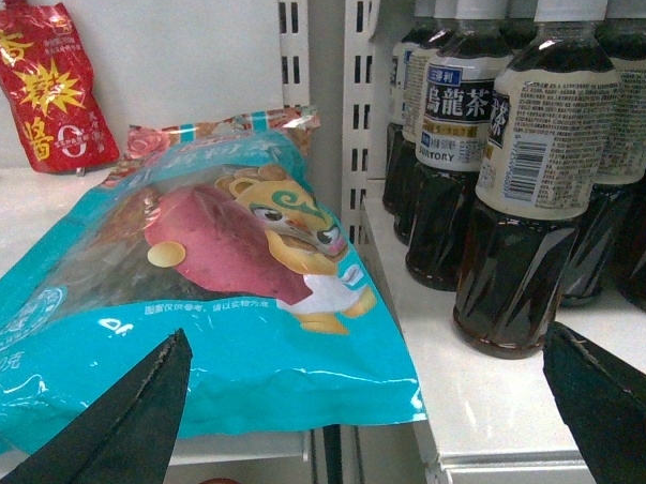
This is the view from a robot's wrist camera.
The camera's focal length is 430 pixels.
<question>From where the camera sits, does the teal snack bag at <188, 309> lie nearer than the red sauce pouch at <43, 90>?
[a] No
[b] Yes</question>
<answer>[b] Yes</answer>
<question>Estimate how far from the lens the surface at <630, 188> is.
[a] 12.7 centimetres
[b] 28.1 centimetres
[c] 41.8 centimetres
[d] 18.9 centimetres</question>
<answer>[b] 28.1 centimetres</answer>
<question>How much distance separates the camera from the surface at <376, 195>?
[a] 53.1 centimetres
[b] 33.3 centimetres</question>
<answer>[a] 53.1 centimetres</answer>
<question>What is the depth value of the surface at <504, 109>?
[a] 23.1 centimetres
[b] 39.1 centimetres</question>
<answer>[a] 23.1 centimetres</answer>
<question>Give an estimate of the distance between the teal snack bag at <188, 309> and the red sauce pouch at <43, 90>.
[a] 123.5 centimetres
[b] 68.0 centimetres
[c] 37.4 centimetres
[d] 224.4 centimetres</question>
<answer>[c] 37.4 centimetres</answer>
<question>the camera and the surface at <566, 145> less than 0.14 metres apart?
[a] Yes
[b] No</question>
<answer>[b] No</answer>
